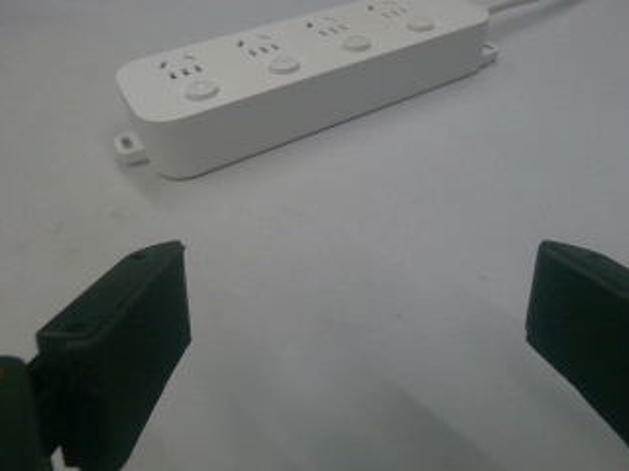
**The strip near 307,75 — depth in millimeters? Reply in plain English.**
Seen from the camera, the strip near 307,75 lies at a depth of 199 millimetres.

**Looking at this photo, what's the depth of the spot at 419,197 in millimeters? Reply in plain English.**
The camera sees the spot at 419,197 at a depth of 187 millimetres.

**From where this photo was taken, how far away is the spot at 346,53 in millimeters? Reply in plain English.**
Relative to the camera, the spot at 346,53 sits at a depth of 213 millimetres.

